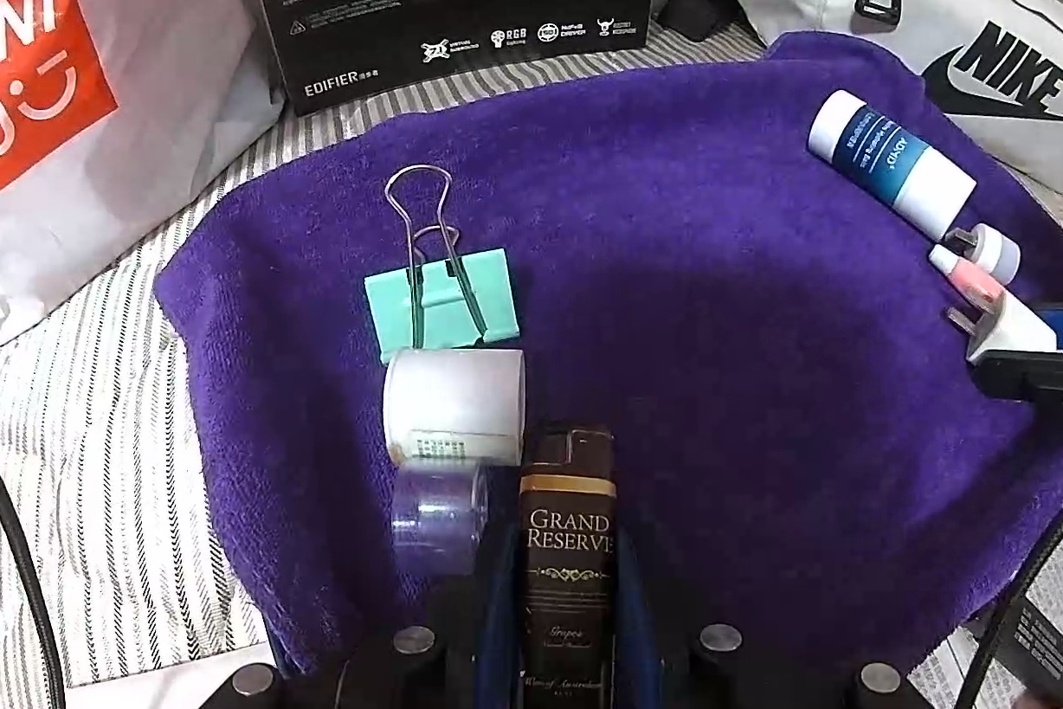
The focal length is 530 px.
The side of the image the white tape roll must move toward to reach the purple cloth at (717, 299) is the right.
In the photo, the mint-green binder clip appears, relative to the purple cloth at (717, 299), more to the left.
